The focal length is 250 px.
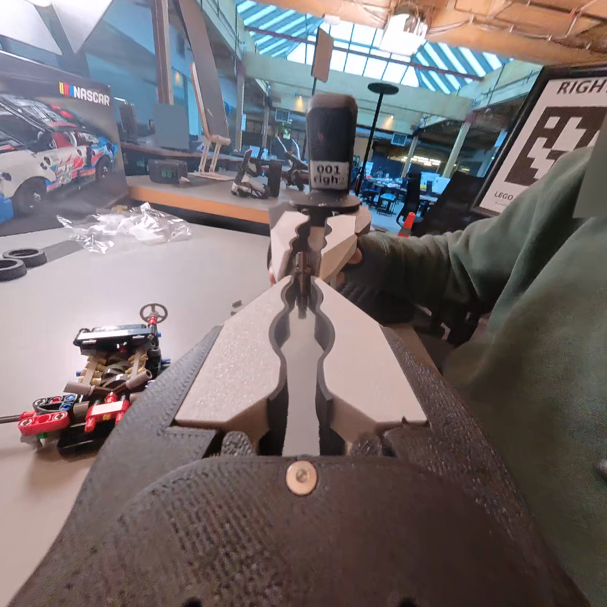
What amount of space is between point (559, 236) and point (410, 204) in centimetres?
379.1

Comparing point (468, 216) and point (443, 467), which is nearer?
point (443, 467)

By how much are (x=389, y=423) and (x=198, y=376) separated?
0.055m

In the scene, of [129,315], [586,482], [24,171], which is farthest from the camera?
[24,171]

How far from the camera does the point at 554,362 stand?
0.663 feet

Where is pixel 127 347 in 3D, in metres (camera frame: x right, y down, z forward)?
(-0.157, 0.040, 0.227)

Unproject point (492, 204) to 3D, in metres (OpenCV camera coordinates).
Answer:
(0.485, -0.253, 0.653)

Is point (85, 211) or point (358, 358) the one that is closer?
point (358, 358)

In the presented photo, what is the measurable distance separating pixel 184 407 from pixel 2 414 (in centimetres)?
22.9

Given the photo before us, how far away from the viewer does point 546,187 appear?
0.285 metres

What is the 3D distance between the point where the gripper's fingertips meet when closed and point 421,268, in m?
0.298

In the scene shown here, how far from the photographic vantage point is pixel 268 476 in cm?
5.0

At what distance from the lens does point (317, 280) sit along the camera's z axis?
0.418ft

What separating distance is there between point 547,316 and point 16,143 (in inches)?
29.90

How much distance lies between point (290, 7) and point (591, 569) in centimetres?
590.5

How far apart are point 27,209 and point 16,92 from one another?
17.9 centimetres

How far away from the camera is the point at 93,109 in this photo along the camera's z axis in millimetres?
505

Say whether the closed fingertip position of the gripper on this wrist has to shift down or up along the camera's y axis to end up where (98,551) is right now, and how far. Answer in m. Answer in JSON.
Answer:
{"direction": "down", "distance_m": 0.054}

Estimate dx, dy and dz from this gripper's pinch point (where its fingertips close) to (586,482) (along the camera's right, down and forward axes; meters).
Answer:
(0.176, 0.125, 0.006)

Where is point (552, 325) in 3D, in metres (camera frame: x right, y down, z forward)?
(0.211, 0.019, 0.215)

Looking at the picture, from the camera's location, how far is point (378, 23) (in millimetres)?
3924

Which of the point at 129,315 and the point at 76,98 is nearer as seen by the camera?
the point at 129,315

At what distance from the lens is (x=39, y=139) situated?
1.448ft

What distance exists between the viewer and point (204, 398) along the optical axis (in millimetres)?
70

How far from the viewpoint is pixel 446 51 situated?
4695mm

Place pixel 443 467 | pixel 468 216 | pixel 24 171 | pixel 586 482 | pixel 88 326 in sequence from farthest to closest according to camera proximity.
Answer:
pixel 468 216 > pixel 24 171 > pixel 88 326 > pixel 586 482 > pixel 443 467

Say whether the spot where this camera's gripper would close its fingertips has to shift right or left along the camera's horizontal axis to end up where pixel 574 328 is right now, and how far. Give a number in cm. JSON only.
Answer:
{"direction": "right", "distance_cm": 21.3}
